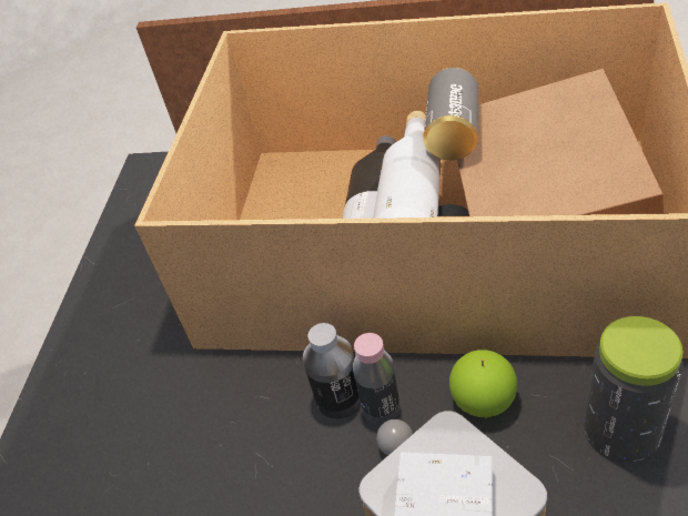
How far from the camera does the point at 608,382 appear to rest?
70.2 centimetres

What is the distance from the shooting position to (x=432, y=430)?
746 millimetres

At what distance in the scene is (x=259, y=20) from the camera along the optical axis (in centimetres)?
133.2

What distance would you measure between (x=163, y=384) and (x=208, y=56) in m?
0.699

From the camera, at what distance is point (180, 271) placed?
0.861 metres

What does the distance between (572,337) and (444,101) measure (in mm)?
321

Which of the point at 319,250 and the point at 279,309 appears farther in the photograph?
the point at 279,309

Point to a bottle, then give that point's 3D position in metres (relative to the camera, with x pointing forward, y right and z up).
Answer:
(375, 380), at (0.793, 0.033, -0.128)

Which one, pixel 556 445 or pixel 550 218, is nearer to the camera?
pixel 550 218

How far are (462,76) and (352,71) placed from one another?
0.194 m

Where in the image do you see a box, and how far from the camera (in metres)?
(558, 154), 0.911 metres

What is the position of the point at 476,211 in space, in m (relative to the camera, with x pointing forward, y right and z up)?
(0.896, 0.158, 0.055)

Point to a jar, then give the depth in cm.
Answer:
[633, 387], 68.8 cm

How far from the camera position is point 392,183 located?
899 millimetres

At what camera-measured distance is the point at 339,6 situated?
1310 millimetres

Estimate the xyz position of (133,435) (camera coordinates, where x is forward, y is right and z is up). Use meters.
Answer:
(0.893, -0.248, -0.210)

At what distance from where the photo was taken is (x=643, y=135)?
3.600 feet

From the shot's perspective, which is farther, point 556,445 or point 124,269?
point 124,269

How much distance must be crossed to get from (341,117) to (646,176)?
48.2cm

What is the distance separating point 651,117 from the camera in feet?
3.394
